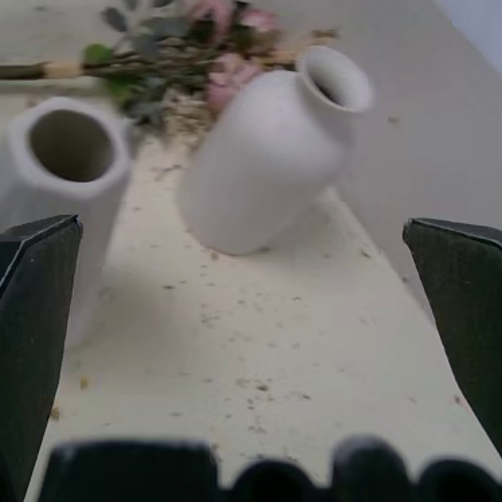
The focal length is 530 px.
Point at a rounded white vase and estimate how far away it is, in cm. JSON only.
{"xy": [279, 145], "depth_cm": 27.9}
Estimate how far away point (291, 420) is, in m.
0.32
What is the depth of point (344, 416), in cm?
33.2
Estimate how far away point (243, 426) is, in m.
0.30
